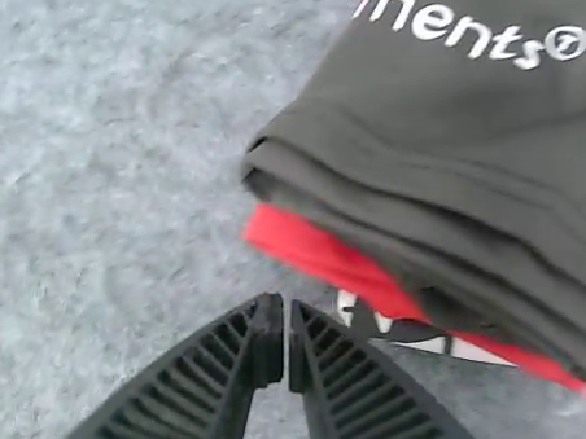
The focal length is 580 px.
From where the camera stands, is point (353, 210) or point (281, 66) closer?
Point (353, 210).
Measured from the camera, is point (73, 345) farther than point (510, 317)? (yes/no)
Yes.
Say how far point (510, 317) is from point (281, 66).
About 5.8 inches.
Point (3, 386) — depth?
About 8.5 inches.
